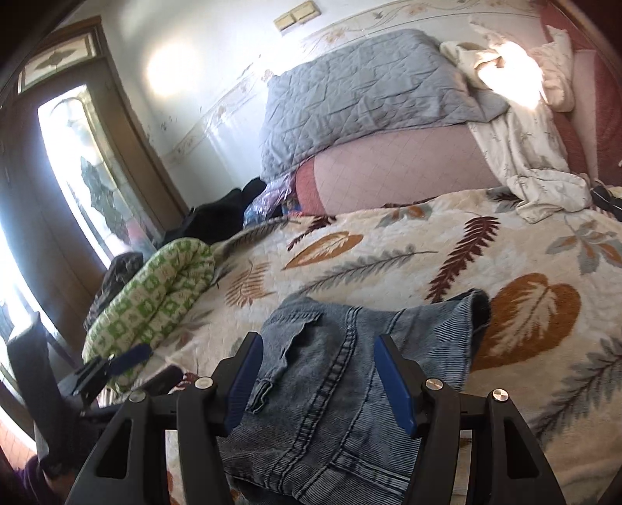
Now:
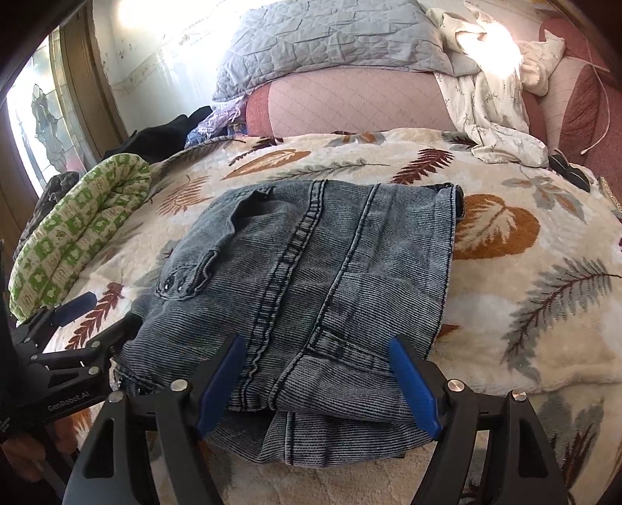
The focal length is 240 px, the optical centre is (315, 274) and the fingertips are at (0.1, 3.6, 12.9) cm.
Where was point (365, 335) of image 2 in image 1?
[375, 454]
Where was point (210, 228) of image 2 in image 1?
[269, 350]
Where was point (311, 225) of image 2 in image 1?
[346, 357]
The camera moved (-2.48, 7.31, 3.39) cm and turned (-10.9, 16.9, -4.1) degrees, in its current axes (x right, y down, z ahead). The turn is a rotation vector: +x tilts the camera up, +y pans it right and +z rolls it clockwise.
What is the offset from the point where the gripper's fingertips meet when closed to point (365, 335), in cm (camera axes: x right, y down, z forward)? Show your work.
Same point in image 1: (375, 454)
Lens distortion: too large to triangulate
Depth by eye ≈ 11.1 cm
Right of the camera = (x − centre x) × depth / focal length = (365 − 315) × 11.1 / 240 = 2.3 cm
Down from the camera = (y − centre y) × depth / focal length = (335 − 274) × 11.1 / 240 = 2.8 cm
Offset = (right, down, depth) − fingertips = (2.3, 2.8, 11.1) − (0.1, 3.6, 12.9) = (2.2, -0.8, -1.8) cm
Would closing now pinch that exact spot? maybe
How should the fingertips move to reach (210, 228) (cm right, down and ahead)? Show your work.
Same point in image 1: (269, 350)
Lens distortion: too large to triangulate
Depth by eye ≈ 16.8 cm
Right of the camera ≈ -8.0 cm
Down from the camera ≈ -3.5 cm
Offset = (right, down, depth) − fingertips = (-8.0, -3.5, 16.8) − (0.1, 3.6, 12.9) = (-8.1, -7.1, 3.9) cm
Would closing now pinch that exact spot? no
